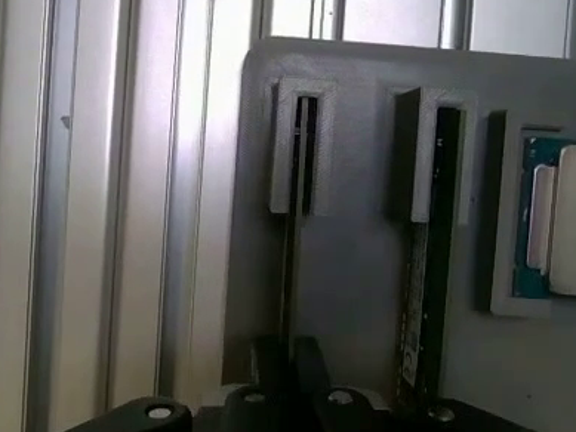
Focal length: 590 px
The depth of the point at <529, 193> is 16.4 cm.
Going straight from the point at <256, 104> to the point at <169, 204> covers 4.1 cm.
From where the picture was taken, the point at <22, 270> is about 17.3 cm away.
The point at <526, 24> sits 18.1 cm from the camera.
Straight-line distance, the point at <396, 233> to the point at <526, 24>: 7.7 cm.
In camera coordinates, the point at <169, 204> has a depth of 17.7 cm.
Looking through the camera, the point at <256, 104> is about 16.6 cm away.
